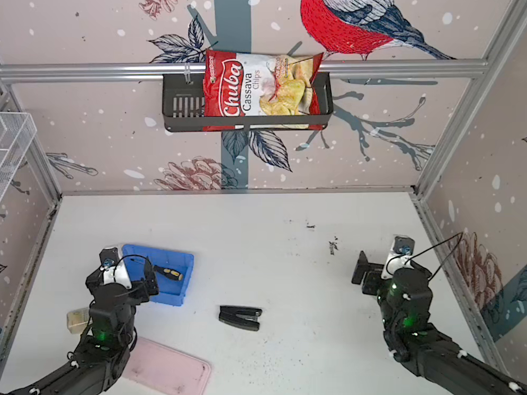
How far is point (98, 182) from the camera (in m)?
1.245
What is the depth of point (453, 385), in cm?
55.9
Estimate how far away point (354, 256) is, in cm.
107.7
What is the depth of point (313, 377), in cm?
86.9
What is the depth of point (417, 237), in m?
1.121
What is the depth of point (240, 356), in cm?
89.3
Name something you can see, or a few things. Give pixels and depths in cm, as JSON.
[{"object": "black stapler", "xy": [247, 319], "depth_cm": 93.3}]
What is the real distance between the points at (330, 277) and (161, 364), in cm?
49.7
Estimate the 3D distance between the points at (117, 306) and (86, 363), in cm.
9.8
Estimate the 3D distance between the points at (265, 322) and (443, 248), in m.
0.616
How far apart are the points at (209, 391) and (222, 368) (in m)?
0.057
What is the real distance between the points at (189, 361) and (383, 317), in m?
0.423
